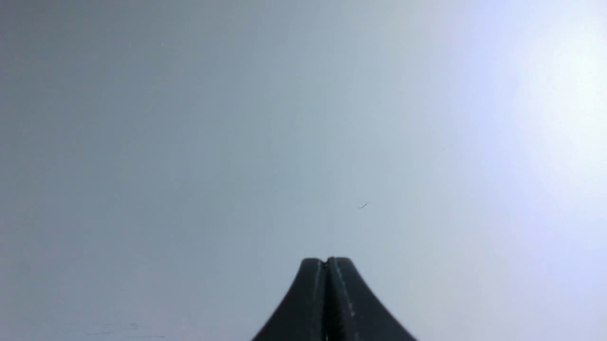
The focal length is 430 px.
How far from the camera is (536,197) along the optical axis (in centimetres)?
37.0

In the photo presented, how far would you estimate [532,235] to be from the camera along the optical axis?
1.209ft

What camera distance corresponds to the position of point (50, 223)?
1.100 ft

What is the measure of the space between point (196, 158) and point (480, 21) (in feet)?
0.87

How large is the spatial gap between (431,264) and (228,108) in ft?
0.69

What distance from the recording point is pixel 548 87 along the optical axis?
1.224ft

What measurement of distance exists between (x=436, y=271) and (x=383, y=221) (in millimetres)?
61

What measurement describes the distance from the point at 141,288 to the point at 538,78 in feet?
1.22

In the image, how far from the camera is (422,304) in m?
0.36

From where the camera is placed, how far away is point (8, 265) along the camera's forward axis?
334 mm

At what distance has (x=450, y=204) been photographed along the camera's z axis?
0.36m

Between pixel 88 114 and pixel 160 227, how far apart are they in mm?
105

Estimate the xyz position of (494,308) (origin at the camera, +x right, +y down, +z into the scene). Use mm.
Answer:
(153, 110, 365)

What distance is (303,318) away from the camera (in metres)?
0.08

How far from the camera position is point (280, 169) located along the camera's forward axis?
35.1 cm

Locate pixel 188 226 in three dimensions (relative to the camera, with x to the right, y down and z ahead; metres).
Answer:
(-0.099, 0.039, 0.342)

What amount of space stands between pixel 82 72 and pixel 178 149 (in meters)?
0.10

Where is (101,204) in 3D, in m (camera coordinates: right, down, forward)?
(-0.165, 0.020, 0.338)
